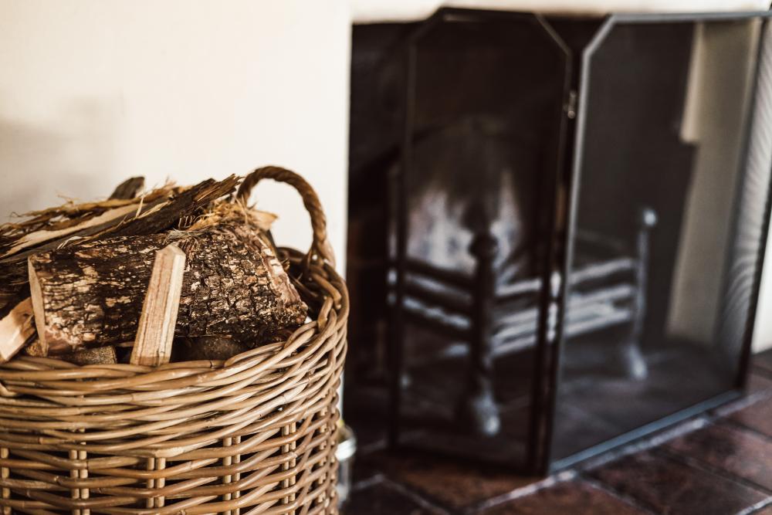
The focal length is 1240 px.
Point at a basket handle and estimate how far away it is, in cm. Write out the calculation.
Location: (307, 201)
Endpoints: (259, 168), (334, 265)
Apparent size = √((334 - 259)² + (265 - 168)²) = 123 px
Real size ≈ 13.8 cm
Depth = focal length × real size / apparent size = 1240 × 13.8 / 123 = 139.1 cm
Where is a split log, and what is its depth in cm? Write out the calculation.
Location: (124, 272)
Endpoints: (34, 296), (291, 284)
Apparent size = √((291 - 34)² + (296 - 284)²) = 257 px
Real size ≈ 25.9 cm
Depth = focal length × real size / apparent size = 1240 × 25.9 / 257 = 125.0 cm
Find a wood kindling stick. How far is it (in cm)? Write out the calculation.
Location: (160, 310)
Endpoints: (147, 365), (173, 243)
Apparent size = √((173 - 147)² + (365 - 243)²) = 125 px
Real size ≈ 11.9 cm
Depth = focal length × real size / apparent size = 1240 × 11.9 / 125 = 118.0 cm
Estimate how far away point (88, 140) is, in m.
1.519
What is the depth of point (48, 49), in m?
1.460
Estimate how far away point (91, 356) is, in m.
1.210
